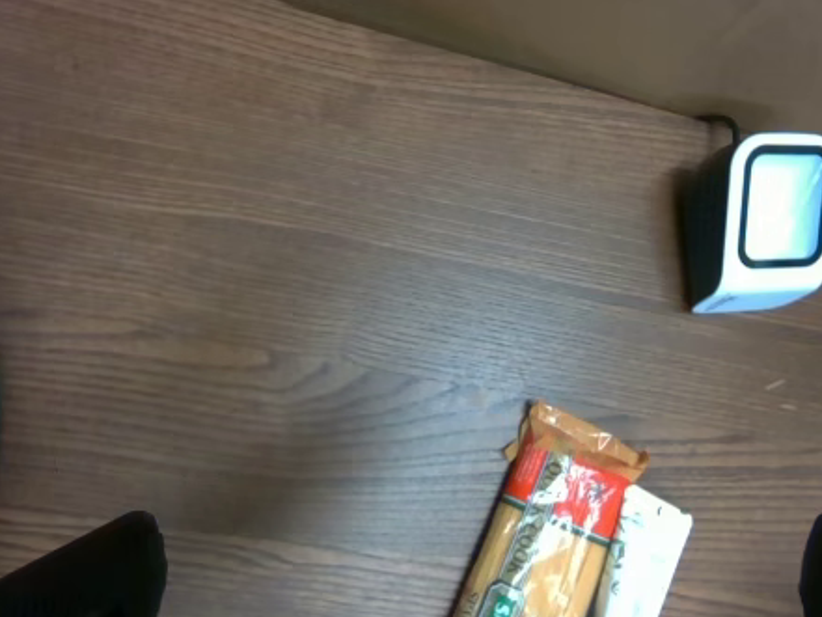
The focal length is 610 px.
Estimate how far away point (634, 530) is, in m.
0.425
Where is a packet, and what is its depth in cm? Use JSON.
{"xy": [528, 593], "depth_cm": 40.2}
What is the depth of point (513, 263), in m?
0.463
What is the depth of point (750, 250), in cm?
42.8
